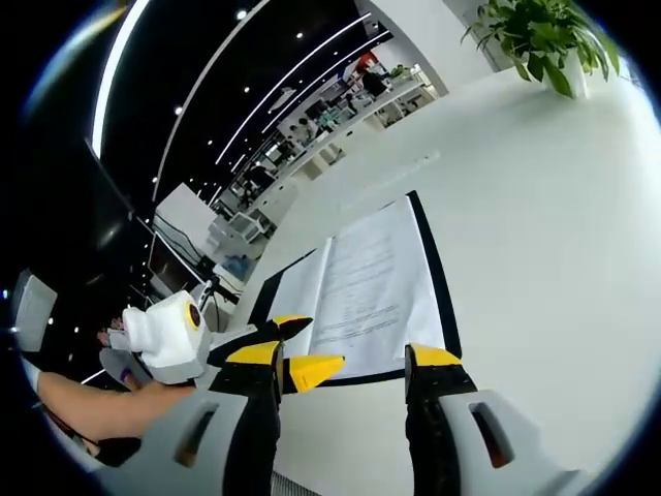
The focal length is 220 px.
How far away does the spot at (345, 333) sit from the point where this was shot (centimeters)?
The camera is 26.2 centimeters from the spot at (345, 333).

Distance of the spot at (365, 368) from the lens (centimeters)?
20.9 centimeters or so.

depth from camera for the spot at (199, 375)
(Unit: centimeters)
About 13.8 centimeters from the camera.

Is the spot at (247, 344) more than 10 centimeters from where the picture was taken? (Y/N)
Y

